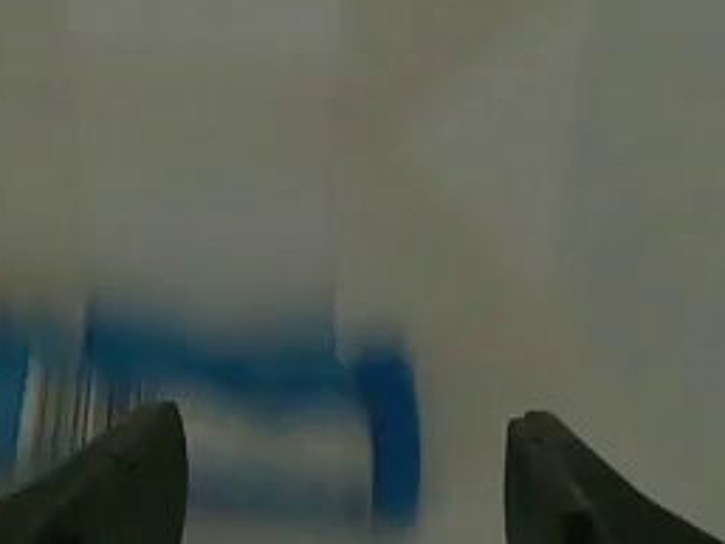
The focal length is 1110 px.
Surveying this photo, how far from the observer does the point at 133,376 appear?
0.28 meters

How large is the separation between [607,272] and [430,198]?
61mm

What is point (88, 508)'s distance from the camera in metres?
0.10

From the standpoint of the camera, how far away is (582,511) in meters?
0.10

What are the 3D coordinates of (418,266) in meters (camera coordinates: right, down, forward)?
(0.017, -0.002, 0.335)

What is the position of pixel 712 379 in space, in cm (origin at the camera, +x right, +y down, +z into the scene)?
(10.0, 3.1, 31.5)

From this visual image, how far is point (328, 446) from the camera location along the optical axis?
27.4cm

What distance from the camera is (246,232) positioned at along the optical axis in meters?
0.34

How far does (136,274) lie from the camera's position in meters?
0.32

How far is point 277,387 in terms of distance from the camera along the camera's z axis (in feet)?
0.93

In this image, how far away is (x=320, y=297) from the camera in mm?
318

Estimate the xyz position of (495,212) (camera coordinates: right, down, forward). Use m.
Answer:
(0.042, -0.019, 0.354)

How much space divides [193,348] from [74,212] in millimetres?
72

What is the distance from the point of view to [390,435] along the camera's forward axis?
0.898ft

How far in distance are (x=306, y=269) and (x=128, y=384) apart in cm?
7.4

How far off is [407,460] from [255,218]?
0.341 ft
